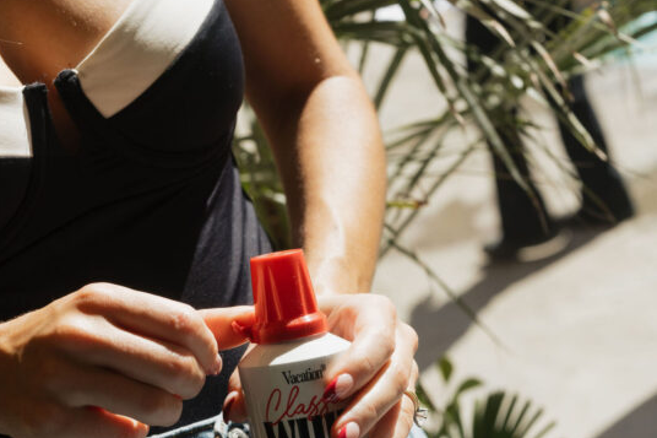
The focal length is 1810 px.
### Say how far the dark shoe at (x=528, y=252) is from point (x=343, y=412).
~2.566 metres.

### Say how far point (x=27, y=259) is from point (x=114, y=41).
~0.124 metres.

### How far back from the lens is point (x=1, y=26)?
~0.965 metres.

